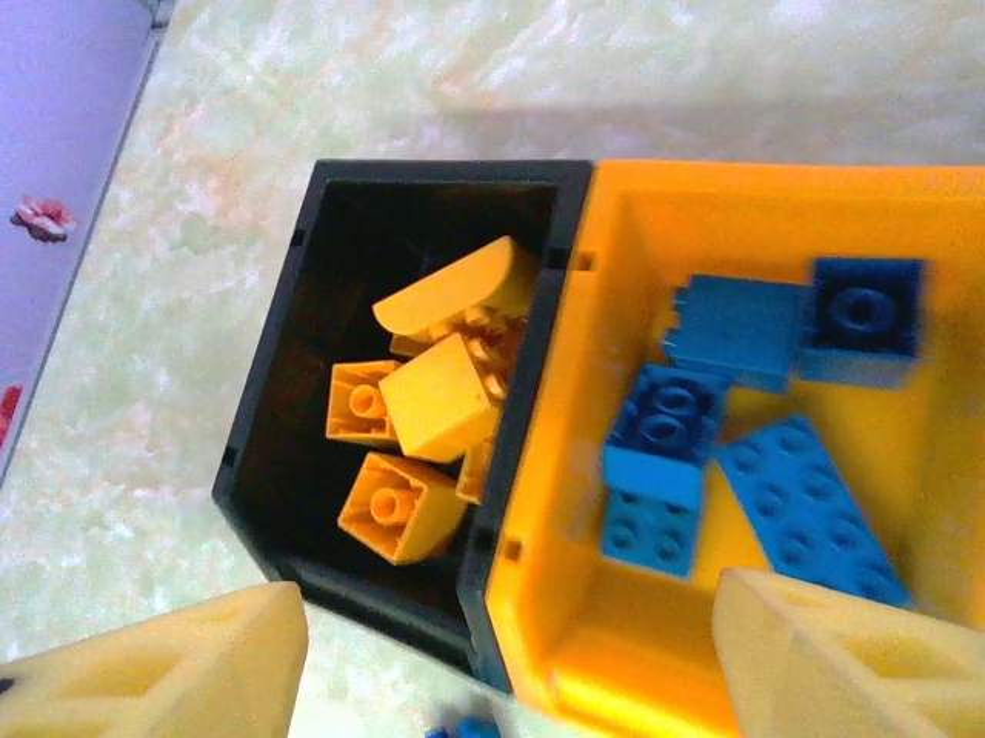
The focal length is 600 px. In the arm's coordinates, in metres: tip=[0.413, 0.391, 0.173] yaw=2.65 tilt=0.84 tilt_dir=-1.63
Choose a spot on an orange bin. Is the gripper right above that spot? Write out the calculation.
Orange bin: pixel (739, 185)
Spot straight below the gripper: (668, 578)
Error right in the image ≈ 0.042 m
Error up in the image ≈ 0.109 m
Image right, in the arm's axes = (cos(yaw), sin(yaw)) = (cos(2.65), sin(2.65)) = (-0.882, 0.472)
Image up, in the arm's axes = (-sin(yaw), cos(yaw)) = (-0.472, -0.882)
Move = error right × image right + error up × image up = 0.042 × (-0.882, 0.472) + 0.109 × (-0.472, -0.882) = (-0.088, -0.076) m
Goal = tip + move = (0.413, 0.391) + (-0.088, -0.076) = (0.325, 0.315) m
Length of the move = √((-0.088)² + (-0.076)²) = 0.116 m
Lined up (within 0.02 m)? 0.116 ≥ 0.02, so no
